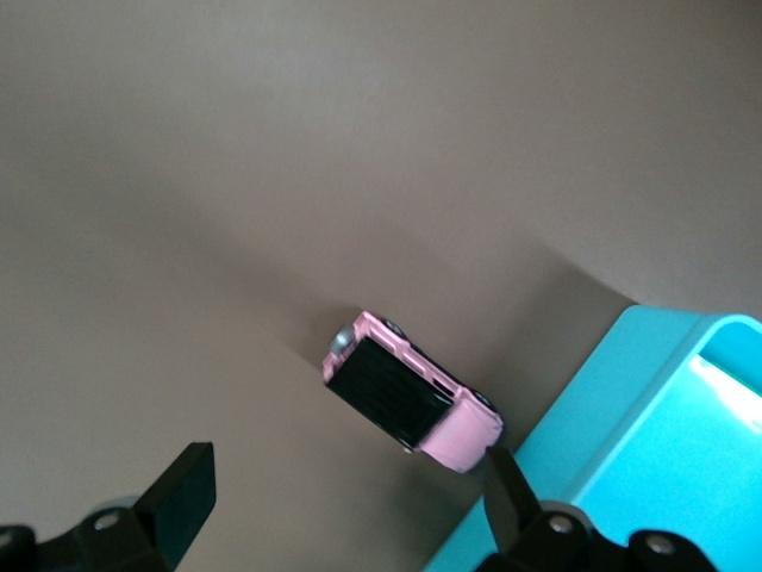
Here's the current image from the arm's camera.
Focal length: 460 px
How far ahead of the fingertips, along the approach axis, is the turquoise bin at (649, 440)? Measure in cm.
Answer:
15.6 cm
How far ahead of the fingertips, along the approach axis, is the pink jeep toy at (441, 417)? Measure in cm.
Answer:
12.5 cm
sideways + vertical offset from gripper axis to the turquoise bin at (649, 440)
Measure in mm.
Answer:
right by 204 mm, down by 69 mm
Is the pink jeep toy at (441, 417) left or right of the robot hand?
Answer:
right
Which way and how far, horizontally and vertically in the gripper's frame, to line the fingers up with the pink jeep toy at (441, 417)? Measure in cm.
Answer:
right by 4.8 cm, down by 3.7 cm
